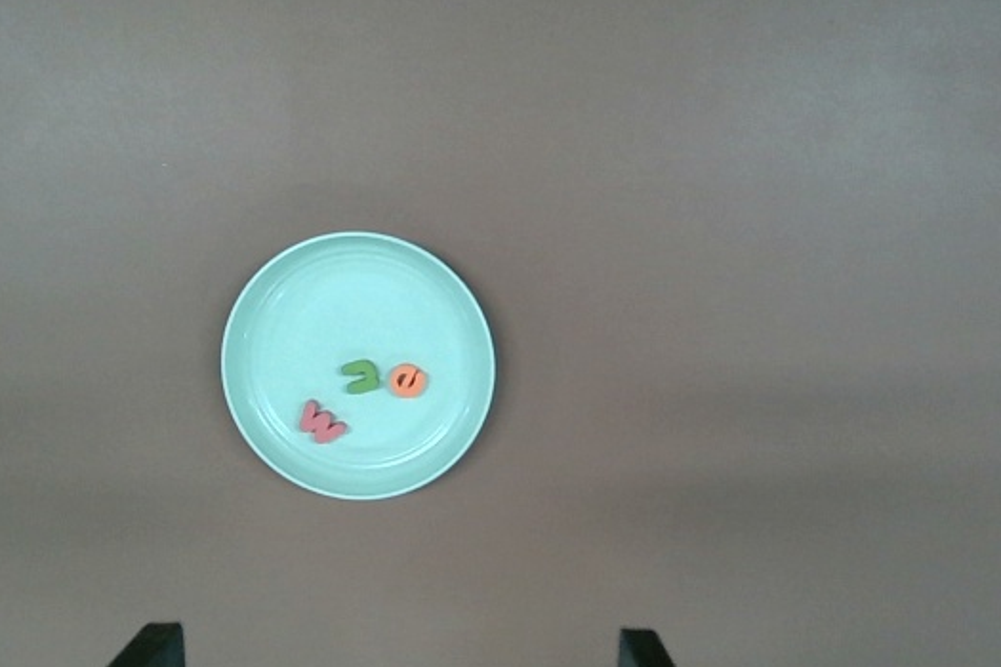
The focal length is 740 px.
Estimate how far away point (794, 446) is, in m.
0.57
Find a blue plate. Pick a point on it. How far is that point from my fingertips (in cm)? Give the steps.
Where the fingertips would meet: pixel (408, 645), depth ≈ 16.4 cm
Blue plate: pixel (340, 298), depth ≈ 54.1 cm
Ahead = object depth − fingertip depth = 54.1 − 16.4 = 37.7 cm
Right of the fingertips ≈ -7.4 cm
Down from the fingertips ≈ -11.7 cm
Total distance = √(ahead² + right² + down²) = √(37.7² + (-7.4)² + (-11.7)²) = 40.2 cm
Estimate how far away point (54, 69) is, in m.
0.52
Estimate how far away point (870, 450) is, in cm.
56.8
